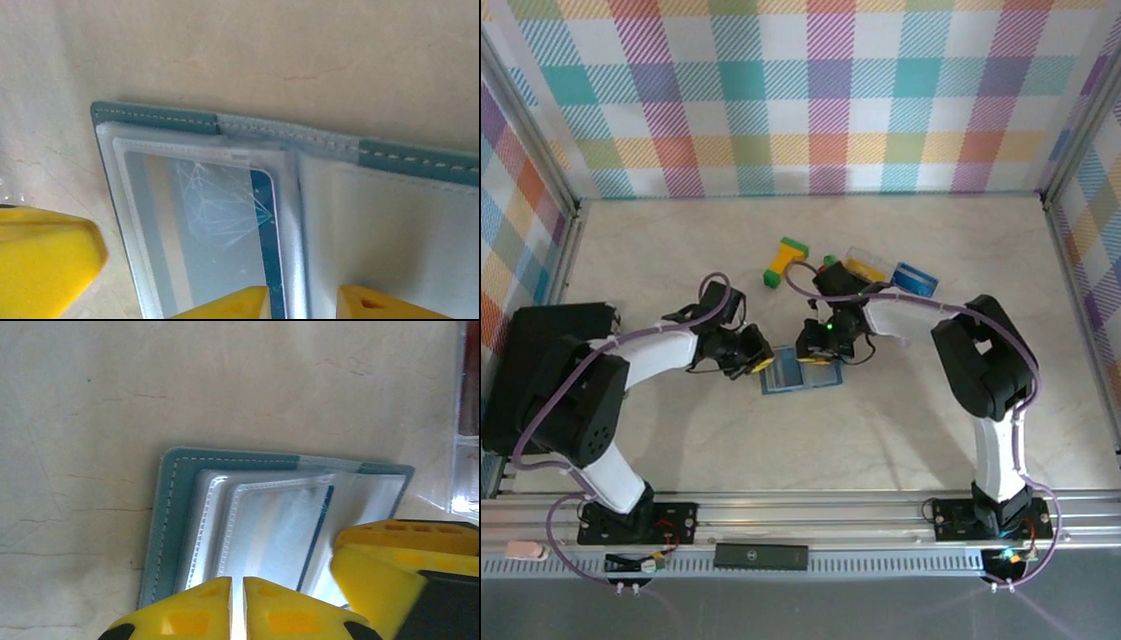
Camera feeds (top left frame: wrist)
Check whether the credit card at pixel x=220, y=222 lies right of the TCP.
no
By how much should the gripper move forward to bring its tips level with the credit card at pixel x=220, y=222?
The forward distance from the fingertips along the gripper's axis to the credit card at pixel x=220, y=222 is 3.0 centimetres.
